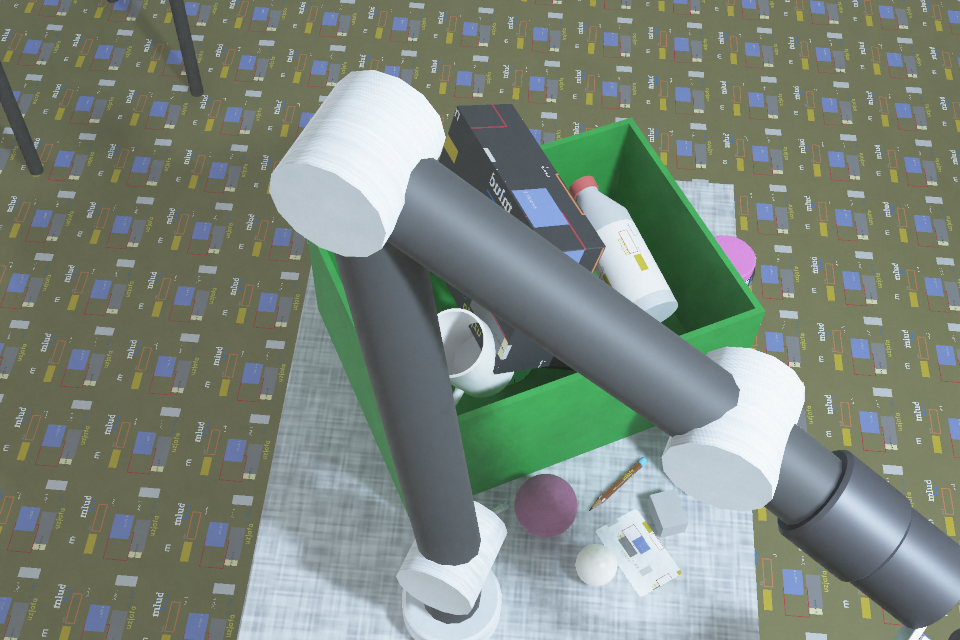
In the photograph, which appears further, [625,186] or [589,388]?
[625,186]

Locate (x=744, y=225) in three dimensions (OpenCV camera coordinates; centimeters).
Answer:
(53.8, -19.2, 245.5)

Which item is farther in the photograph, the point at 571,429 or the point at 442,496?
the point at 571,429

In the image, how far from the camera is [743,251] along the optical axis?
1.38m

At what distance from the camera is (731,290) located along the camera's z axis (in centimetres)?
129.2

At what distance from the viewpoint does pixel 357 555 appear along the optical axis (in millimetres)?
1267

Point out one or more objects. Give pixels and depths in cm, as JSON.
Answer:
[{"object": "bottle", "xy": [624, 252], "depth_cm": 128.1}, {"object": "pencil", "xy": [619, 482], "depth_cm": 131.5}]

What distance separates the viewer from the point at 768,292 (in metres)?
2.36

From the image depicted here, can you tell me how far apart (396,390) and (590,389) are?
0.40 meters

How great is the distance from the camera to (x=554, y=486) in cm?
124.5

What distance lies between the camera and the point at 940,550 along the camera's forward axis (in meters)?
0.81

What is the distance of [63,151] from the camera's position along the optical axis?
252.3cm

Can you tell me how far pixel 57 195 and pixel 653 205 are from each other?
1.49 m

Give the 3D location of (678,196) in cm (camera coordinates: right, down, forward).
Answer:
(22.0, -13.7, 134.0)

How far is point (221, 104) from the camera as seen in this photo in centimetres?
261.3

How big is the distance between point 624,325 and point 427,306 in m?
0.14

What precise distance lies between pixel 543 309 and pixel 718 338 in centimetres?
55.5

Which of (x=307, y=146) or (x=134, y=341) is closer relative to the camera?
(x=307, y=146)
